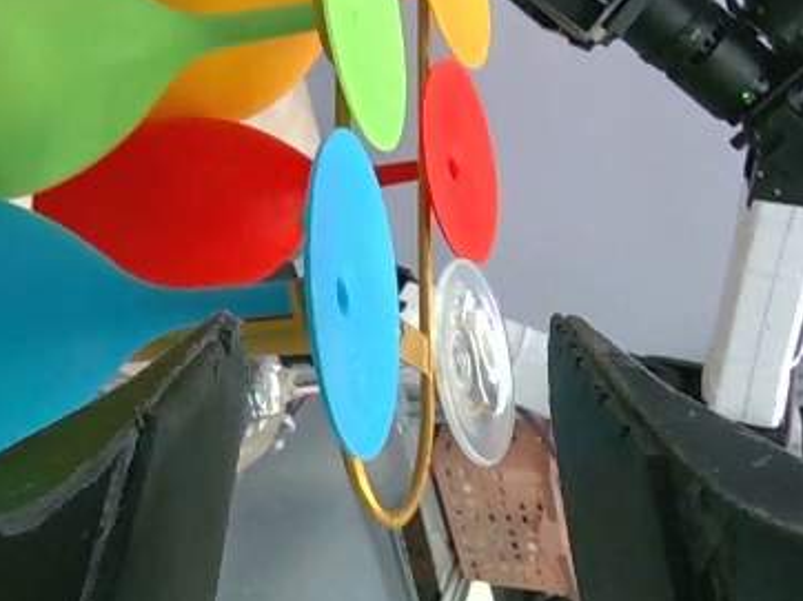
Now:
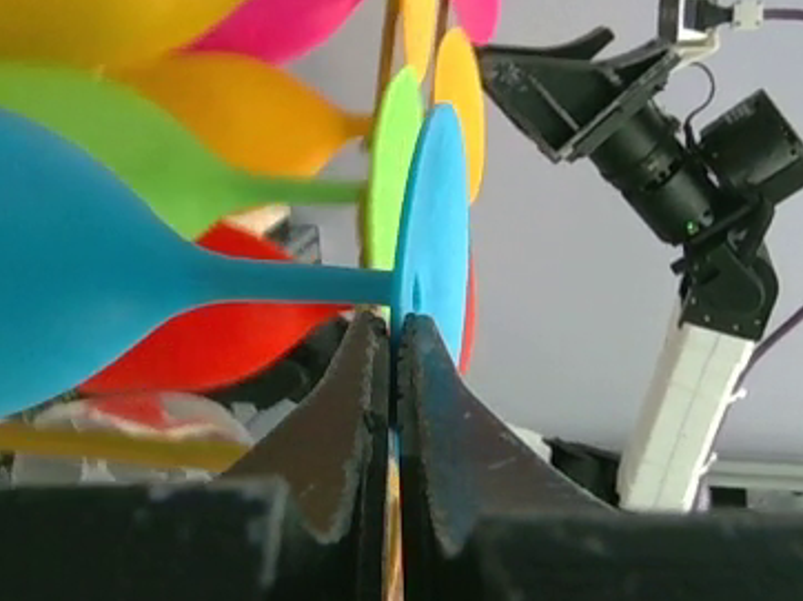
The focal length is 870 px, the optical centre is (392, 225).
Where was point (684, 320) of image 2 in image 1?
[753, 198]
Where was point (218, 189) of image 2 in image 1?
[171, 45]
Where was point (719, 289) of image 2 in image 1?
[787, 156]
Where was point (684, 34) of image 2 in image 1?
out of view
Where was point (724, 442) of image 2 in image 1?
out of view
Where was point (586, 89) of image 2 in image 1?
out of view
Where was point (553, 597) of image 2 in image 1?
on the gripper
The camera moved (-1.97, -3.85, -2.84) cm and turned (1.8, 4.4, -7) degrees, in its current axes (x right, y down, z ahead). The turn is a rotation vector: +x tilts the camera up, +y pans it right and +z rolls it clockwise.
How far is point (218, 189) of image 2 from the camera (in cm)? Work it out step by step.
Match in image 1: (171, 45)
Lens distortion: small
Corrected for the turn = (171, 45) rotated by (-1.8, -4.4, 7) degrees = (123, 40)
Shift in y = 40 - 189 = -149 px
Pixels from centre = 40 - 225 = -185 px
Depth = (focal length * move down - pixels from centre * move ahead) / shift = (870 * (-3.85) - (-185) * (-2.84)) / (-149) = (-3349.5 - 525.4) / (-149) = -3874.9 / (-149) = 26.0 cm
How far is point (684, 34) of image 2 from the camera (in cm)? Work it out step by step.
Match in image 1: out of view, so can't triangulate
Depth by eye: about 57.9 cm
